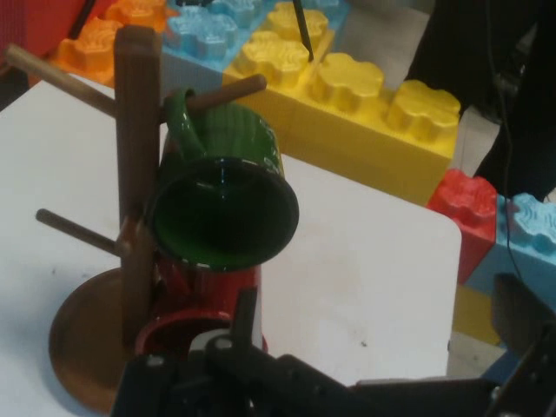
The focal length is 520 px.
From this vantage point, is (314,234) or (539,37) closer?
(314,234)

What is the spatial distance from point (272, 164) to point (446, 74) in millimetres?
811

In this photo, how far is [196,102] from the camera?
0.286 meters

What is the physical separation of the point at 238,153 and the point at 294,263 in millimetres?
294

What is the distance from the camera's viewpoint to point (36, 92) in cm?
67.2

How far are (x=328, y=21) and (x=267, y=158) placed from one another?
3.106ft

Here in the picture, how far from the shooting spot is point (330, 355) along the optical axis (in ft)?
1.635

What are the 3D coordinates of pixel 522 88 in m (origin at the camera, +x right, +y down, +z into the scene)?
(0.467, -0.230, 1.017)

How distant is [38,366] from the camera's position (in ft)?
1.447

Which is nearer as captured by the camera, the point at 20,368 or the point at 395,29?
the point at 20,368

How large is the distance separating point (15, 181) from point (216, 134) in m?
0.363

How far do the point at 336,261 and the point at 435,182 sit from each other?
1.437 feet

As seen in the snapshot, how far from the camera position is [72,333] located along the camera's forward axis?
44.8 cm

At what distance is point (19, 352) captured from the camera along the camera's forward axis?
446 mm

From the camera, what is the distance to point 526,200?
40.62 inches

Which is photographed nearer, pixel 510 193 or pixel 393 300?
pixel 393 300

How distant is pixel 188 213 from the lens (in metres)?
0.348

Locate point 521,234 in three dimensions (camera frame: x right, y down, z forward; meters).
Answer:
(0.451, 0.049, 0.985)

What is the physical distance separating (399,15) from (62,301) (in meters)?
2.172

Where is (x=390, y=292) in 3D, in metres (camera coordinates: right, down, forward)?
(0.119, 0.091, 0.562)

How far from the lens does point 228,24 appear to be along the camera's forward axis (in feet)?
3.317

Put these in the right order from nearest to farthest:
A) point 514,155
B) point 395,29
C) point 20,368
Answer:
point 20,368 < point 514,155 < point 395,29

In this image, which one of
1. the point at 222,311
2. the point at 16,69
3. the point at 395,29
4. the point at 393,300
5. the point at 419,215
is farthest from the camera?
the point at 395,29
